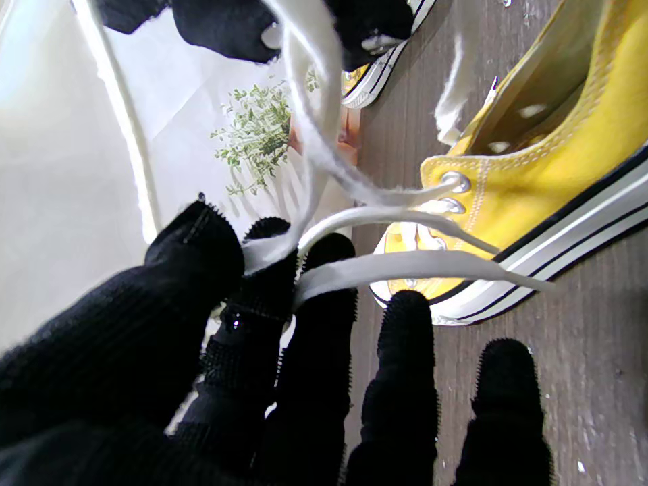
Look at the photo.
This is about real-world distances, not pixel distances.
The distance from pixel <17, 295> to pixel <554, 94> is 56.0 cm.
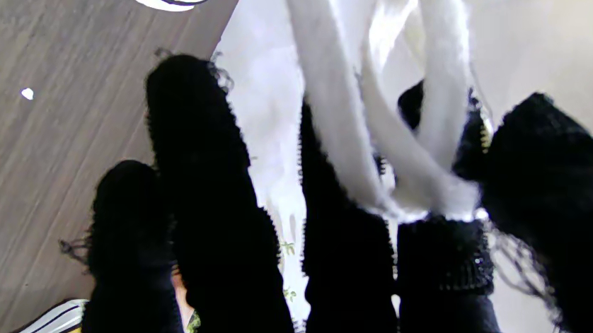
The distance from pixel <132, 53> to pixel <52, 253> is 17.1 cm.
